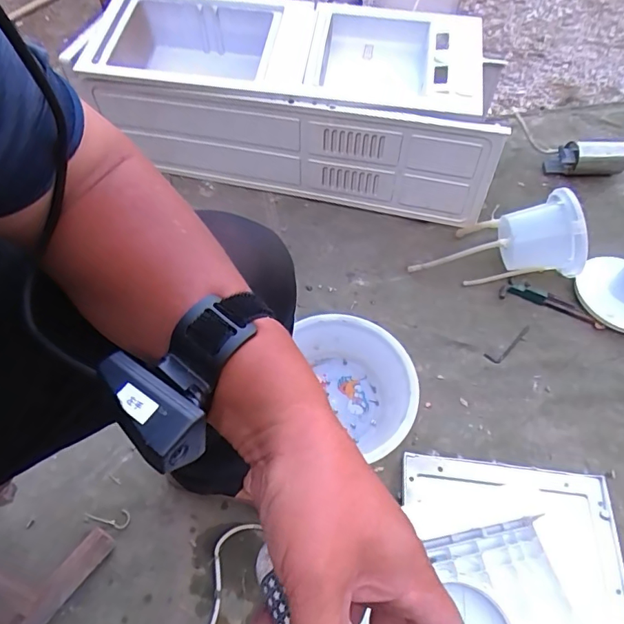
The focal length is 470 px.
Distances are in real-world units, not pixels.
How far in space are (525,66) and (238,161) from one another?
90.5cm

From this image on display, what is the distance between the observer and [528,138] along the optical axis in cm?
110.2

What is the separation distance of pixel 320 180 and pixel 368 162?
0.12 m

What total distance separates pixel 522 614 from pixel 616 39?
144.7 cm

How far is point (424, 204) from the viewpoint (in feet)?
3.35

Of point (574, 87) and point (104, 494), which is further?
point (574, 87)

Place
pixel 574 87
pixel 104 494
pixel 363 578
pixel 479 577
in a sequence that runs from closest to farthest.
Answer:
pixel 363 578
pixel 479 577
pixel 104 494
pixel 574 87

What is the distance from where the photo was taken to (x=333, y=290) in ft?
3.13

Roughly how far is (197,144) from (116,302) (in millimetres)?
875

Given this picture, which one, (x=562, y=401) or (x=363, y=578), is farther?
(x=562, y=401)

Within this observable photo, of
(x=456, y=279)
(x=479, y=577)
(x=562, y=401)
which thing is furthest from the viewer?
(x=456, y=279)

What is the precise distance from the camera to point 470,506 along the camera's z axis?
0.71 metres

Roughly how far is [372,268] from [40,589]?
2.447 ft

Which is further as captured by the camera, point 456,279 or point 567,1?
point 567,1

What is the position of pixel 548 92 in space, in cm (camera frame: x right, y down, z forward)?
(64.3, -59.6, 128.4)

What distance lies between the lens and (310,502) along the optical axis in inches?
8.55

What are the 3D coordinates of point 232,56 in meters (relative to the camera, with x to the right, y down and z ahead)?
(-0.198, -0.637, 1.180)

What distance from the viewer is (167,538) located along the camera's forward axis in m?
0.69

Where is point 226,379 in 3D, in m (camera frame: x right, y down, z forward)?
(-0.046, 0.036, 0.258)

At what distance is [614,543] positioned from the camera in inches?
25.94

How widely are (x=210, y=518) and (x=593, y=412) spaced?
637mm

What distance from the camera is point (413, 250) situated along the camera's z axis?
3.308 feet

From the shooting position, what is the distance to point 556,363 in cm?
83.3
